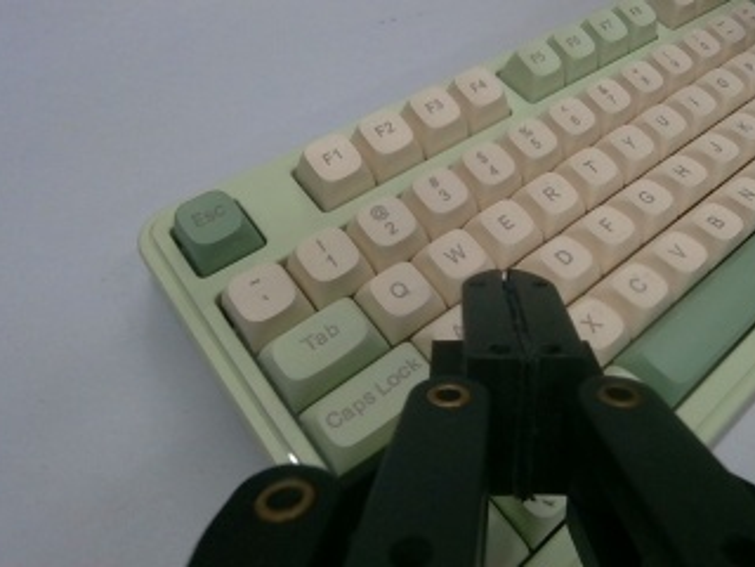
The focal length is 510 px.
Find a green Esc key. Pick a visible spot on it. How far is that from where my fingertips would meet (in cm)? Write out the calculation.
Where the fingertips would meet: pixel (494, 318), depth ≈ 11.4 cm
Green Esc key: pixel (215, 232), depth ≈ 13.2 cm
Ahead = object depth − fingertip depth = 13.2 − 11.4 = 1.8 cm
Right of the fingertips ≈ -7.0 cm
Down from the fingertips ≈ -2.1 cm
Distance = √(ahead² + right² + down²) = √(1.8² + (-7.0)² + (-2.1)²) = 7.5 cm
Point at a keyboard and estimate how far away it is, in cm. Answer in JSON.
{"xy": [685, 159], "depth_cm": 16.9}
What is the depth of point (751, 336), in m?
0.139
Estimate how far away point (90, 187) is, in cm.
18.9
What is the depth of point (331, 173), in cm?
14.7
